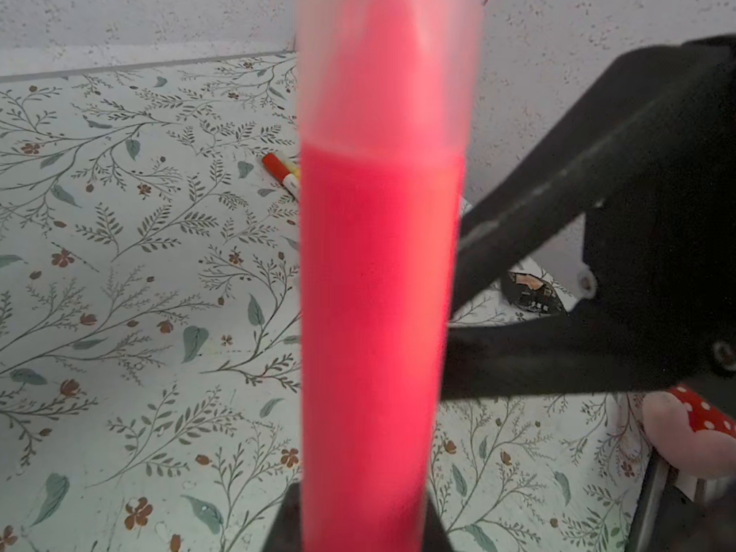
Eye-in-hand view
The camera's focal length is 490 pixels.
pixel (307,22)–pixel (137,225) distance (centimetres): 46.0
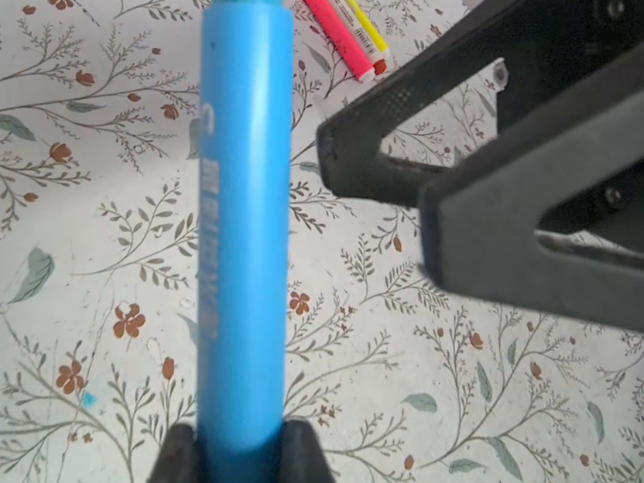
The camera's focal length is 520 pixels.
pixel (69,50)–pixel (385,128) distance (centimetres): 25.1
